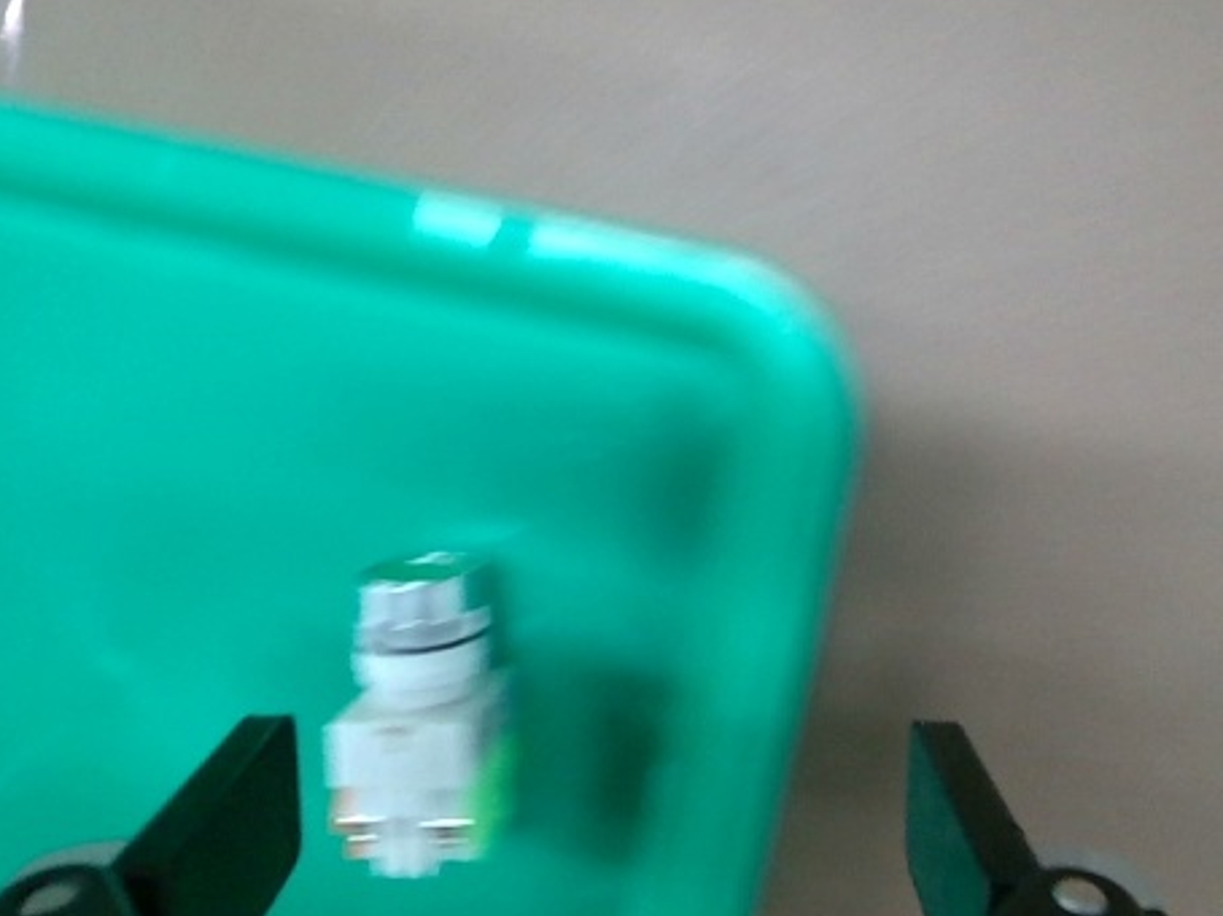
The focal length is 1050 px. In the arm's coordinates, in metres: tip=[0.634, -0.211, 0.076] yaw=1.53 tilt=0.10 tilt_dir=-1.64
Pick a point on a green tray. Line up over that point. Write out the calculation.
Green tray: pixel (138, 383)
Where the gripper would land: (664, 580)
Error right in the picture ≈ -0.129 m
Error up in the picture ≈ 0.048 m
Picture right, in the arm's axes = (cos(yaw), sin(yaw)) = (cos(1.53), sin(1.53)) = (0.041, 0.999)
Picture up, in the arm's axes = (-sin(yaw), cos(yaw)) = (-0.999, 0.041)
Move = error right * picture right + error up * picture up = -0.129 * (0.041, 0.999) + 0.048 * (-0.999, 0.041) = (-0.053, -0.127) m
Target = tip + move = (0.634, -0.211) + (-0.053, -0.127) = (0.581, -0.338) m
Distance to move = sqrt((-0.053)^2 + (-0.127)^2) = 0.138 m
Already lined up (within 0.02 m)? 0.138 >= 0.02, so no
